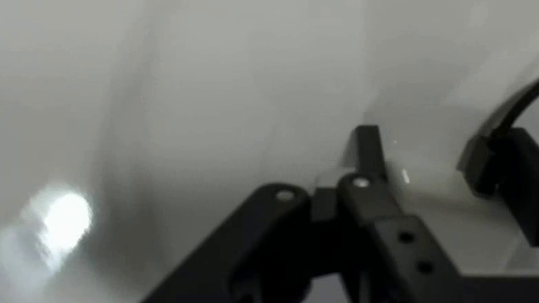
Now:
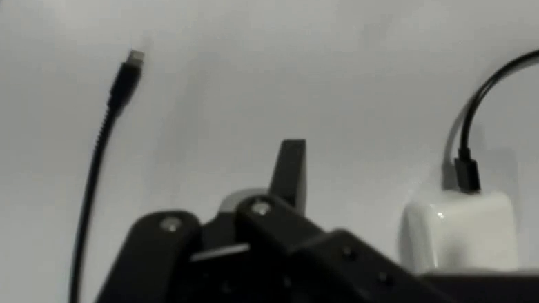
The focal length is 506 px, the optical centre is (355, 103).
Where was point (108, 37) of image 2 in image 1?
out of view
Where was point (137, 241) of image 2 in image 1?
on the gripper
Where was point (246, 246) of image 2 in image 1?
on the gripper
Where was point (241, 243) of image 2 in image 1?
on the gripper
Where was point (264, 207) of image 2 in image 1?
on the gripper
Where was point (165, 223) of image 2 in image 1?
on the gripper
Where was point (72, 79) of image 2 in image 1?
out of view
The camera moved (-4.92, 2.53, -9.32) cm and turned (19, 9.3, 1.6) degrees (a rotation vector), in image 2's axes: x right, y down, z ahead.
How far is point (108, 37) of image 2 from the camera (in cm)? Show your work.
Match in image 1: out of view, so can't triangulate
Estimated depth ≈ 22.0 cm
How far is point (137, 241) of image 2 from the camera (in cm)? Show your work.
Match in image 1: it moves with the camera, so can't triangulate
Estimated depth ≈ 10.0 cm
